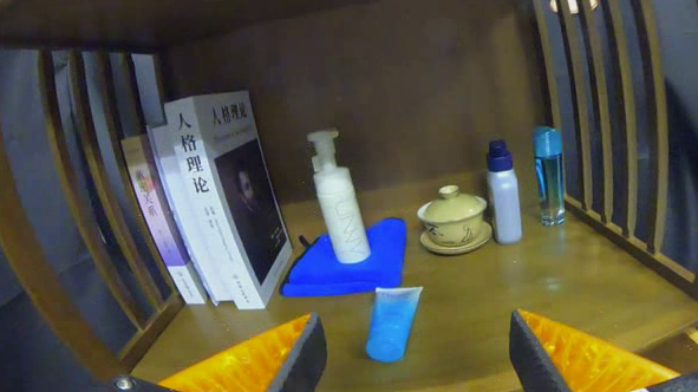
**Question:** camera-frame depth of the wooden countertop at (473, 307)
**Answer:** 34.1 centimeters.

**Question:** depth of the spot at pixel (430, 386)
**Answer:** 25.5 centimeters.

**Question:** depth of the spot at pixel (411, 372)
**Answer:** 27.7 centimeters.

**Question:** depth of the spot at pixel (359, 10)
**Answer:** 45.3 centimeters.

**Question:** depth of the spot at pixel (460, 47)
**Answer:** 46.7 centimeters.

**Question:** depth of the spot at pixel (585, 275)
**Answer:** 33.0 centimeters.

